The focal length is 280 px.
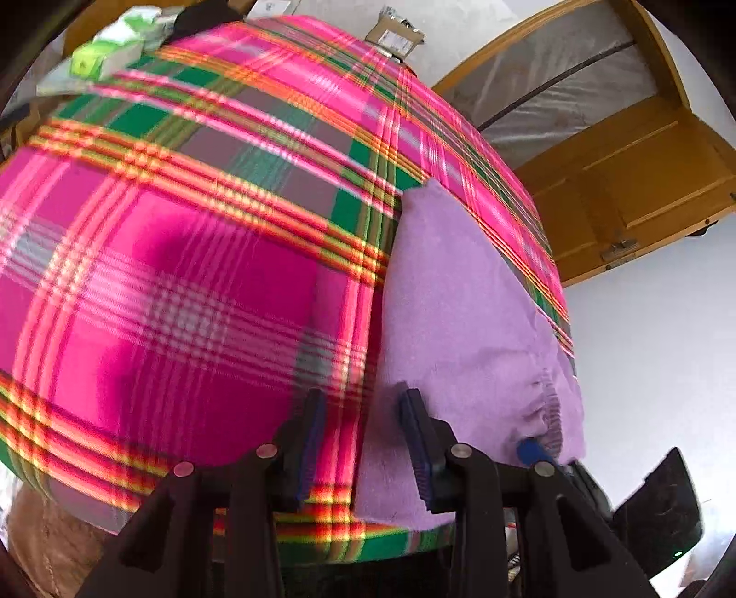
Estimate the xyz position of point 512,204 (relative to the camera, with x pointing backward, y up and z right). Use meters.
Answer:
(-0.457, 0.226, 0.282)

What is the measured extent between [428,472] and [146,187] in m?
0.177

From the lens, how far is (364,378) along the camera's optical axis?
5.93 inches

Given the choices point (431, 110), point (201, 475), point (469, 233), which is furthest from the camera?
point (431, 110)

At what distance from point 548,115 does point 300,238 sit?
1.922 m

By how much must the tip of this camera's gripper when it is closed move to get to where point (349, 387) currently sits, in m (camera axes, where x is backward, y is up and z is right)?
(-0.013, 0.001, -0.008)

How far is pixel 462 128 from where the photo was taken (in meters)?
0.462

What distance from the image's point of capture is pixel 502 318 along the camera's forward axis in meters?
0.211

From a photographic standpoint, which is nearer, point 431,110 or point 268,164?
point 268,164

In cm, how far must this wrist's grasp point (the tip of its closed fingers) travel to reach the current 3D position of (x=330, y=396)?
1.7

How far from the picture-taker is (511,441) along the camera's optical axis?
186mm

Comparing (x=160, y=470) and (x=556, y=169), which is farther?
(x=556, y=169)

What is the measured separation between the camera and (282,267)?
14.0cm

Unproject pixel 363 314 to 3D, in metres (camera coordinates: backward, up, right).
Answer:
(-0.162, 0.004, -0.001)

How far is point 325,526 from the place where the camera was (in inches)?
4.38

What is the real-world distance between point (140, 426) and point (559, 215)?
157.8 cm

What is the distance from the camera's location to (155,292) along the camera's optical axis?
9.8 centimetres

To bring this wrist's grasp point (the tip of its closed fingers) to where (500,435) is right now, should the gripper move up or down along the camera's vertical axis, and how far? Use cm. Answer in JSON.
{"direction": "down", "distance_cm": 4.9}

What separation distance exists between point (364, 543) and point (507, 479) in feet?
0.313

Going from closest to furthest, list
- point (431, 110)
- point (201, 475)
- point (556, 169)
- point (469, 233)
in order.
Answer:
1. point (201, 475)
2. point (469, 233)
3. point (431, 110)
4. point (556, 169)

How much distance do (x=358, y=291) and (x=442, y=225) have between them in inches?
3.20

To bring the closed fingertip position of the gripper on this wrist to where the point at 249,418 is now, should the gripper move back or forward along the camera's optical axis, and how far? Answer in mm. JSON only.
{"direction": "back", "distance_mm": 21}

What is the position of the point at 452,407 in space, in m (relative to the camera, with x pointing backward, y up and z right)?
(-0.155, -0.050, 0.051)

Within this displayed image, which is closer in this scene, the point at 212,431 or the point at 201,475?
the point at 201,475

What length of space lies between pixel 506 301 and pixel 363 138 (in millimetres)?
194

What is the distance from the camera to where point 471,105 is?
1.220 metres

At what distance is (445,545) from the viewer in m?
0.148
